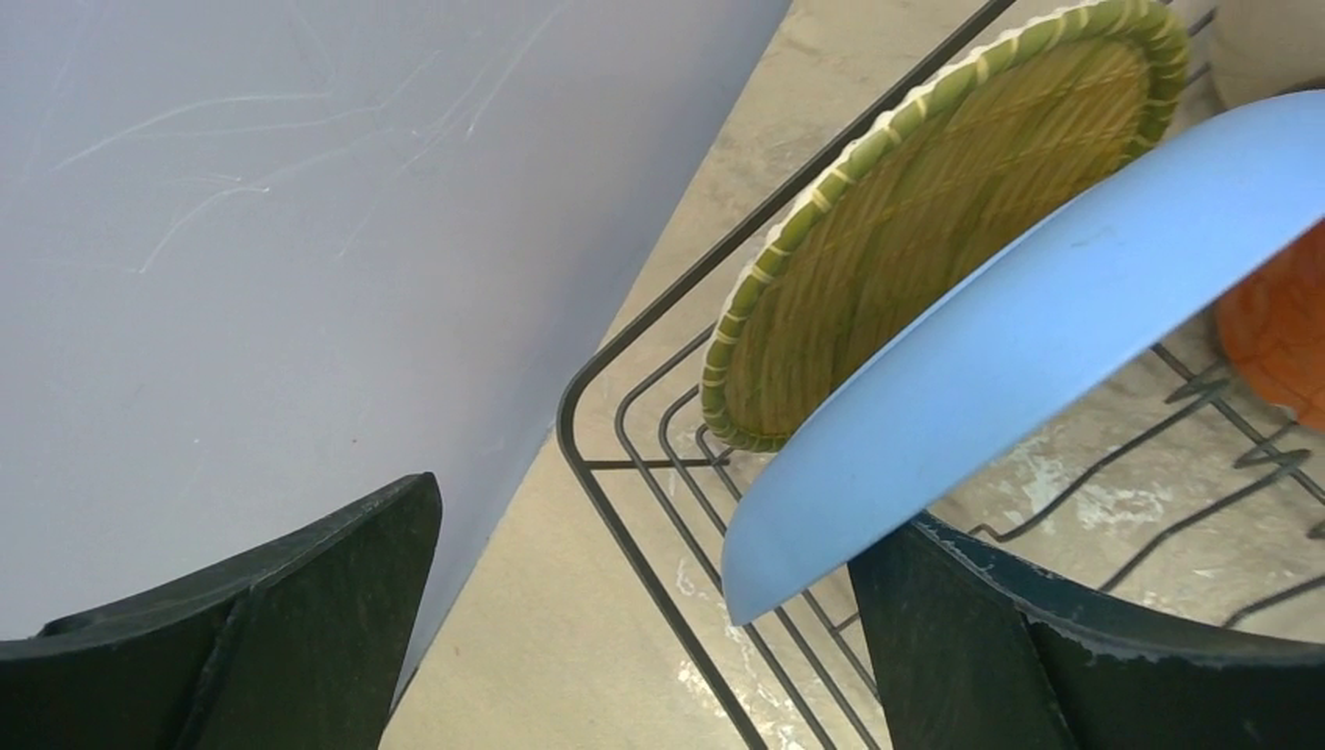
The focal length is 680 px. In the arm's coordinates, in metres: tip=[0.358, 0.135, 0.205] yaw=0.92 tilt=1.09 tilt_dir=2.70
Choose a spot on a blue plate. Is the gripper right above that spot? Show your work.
Blue plate: pixel (1128, 258)
Where the gripper would land: (801, 508)
Error right in the image ≈ 0.090 m
Error up in the image ≈ 0.029 m
Image right, in the arm's axes = (cos(yaw), sin(yaw)) = (cos(0.92), sin(0.92)) = (0.606, 0.796)
Image up, in the arm's axes = (-sin(yaw), cos(yaw)) = (-0.796, 0.606)
Move = error right × image right + error up × image up = 0.090 × (0.606, 0.796) + 0.029 × (-0.796, 0.606) = (0.031, 0.089) m
Goal = tip + move = (0.358, 0.135) + (0.031, 0.089) = (0.389, 0.224) m
Distance to move = √(0.031² + 0.089²) = 0.094 m
Lined up (within 0.02 m)? 0.094 ≥ 0.02, so no
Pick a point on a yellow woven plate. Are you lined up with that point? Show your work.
Yellow woven plate: pixel (1028, 121)
Where the gripper would land: (801, 508)
Error right in the image ≈ 0.093 m
Error up in the image ≈ 0.102 m
Image right, in the arm's axes = (cos(yaw), sin(yaw)) = (cos(0.92), sin(0.92)) = (0.606, 0.796)
Image up, in the arm's axes = (-sin(yaw), cos(yaw)) = (-0.796, 0.606)
Move = error right × image right + error up × image up = 0.093 × (0.606, 0.796) + 0.102 × (-0.796, 0.606) = (-0.025, 0.136) m
Goal = tip + move = (0.358, 0.135) + (-0.025, 0.136) = (0.333, 0.271) m
Distance to move = √((-0.025)² + 0.136²) = 0.138 m
Lined up (within 0.02 m)? 0.138 ≥ 0.02, so no
